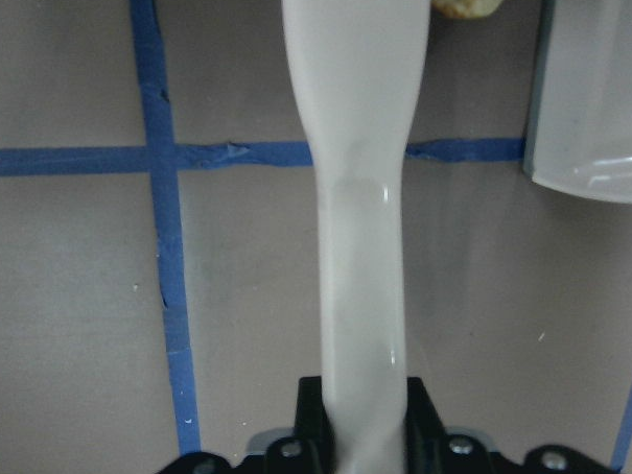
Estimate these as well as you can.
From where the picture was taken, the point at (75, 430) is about 22 centimetres away.
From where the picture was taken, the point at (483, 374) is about 24 centimetres away.
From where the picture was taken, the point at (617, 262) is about 23 centimetres away.
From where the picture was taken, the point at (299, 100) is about 14 centimetres away.
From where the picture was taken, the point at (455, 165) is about 20 centimetres away.
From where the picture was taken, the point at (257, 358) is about 22 centimetres away.
